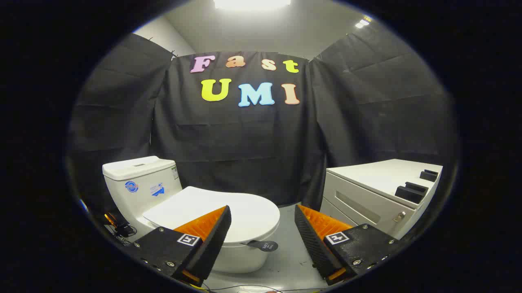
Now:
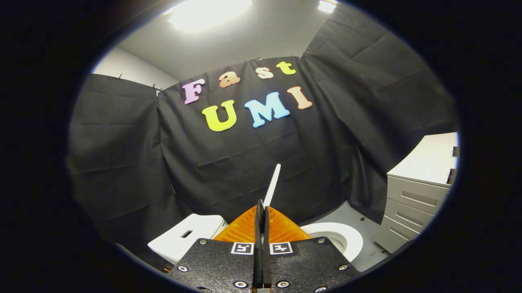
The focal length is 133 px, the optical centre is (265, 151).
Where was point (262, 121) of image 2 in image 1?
[248, 103]
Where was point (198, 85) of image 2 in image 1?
[208, 60]
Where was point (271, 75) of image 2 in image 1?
[274, 68]
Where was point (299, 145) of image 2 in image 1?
[271, 133]
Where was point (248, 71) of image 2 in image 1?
[255, 59]
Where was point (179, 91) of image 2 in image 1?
[190, 61]
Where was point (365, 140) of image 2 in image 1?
[334, 146]
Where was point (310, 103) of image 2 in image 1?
[297, 101]
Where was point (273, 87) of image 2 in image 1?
[270, 78]
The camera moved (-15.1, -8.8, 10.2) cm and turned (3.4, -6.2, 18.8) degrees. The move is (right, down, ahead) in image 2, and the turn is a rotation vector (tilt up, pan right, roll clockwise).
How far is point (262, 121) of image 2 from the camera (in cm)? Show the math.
Same point in image 1: (248, 103)
Lens distortion: too large to triangulate
Depth by eye ≈ 106.7 cm
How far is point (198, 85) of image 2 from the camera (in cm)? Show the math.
Same point in image 1: (208, 60)
Lens distortion: too large to triangulate
Depth by eye ≈ 108.5 cm
